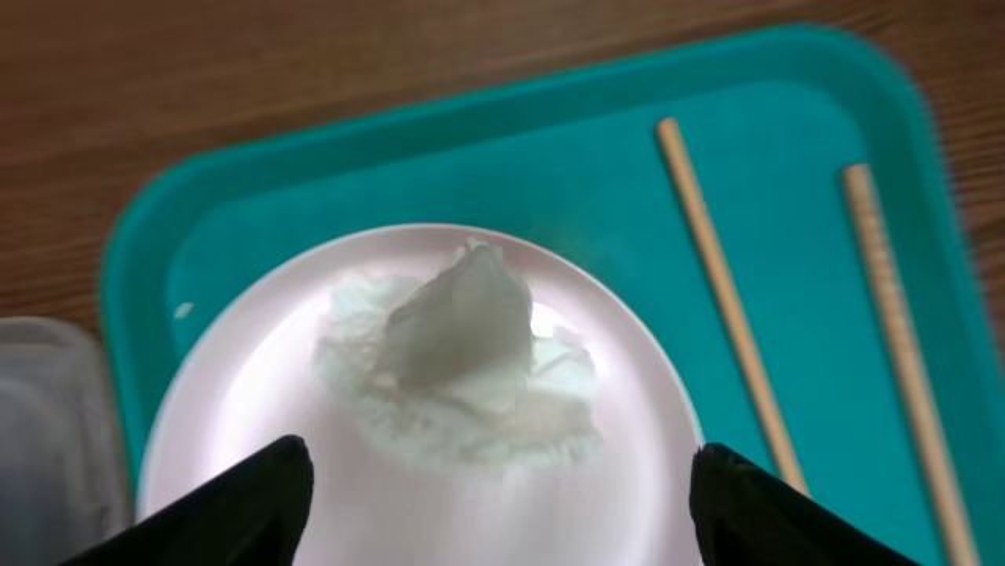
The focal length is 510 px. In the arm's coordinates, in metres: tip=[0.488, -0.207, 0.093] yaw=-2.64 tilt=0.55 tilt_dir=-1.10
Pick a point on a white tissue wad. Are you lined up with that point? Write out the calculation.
White tissue wad: at (468, 417)
Spot straight below the gripper: (495, 403)
Gap right in the picture ~ -0.010 m
Gap up in the picture ~ -0.005 m
Picture right, in the arm's axes = (cos(yaw), sin(yaw)) = (cos(-2.64), sin(-2.64)) = (-0.877, -0.481)
Picture up, in the arm's axes = (-sin(yaw), cos(yaw)) = (0.481, -0.877)
Move = gap right * picture right + gap up * picture up = -0.010 * (-0.877, -0.481) + (-0.005) * (0.481, -0.877) = (0.006, 0.009) m
Goal = tip + move = (0.488, -0.207) + (0.006, 0.009) = (0.494, -0.198) m
Distance to move = sqrt(0.006**2 + 0.009**2) = 0.011 m
Lined up (within 0.02 m)? 0.011 < 0.02, so yes
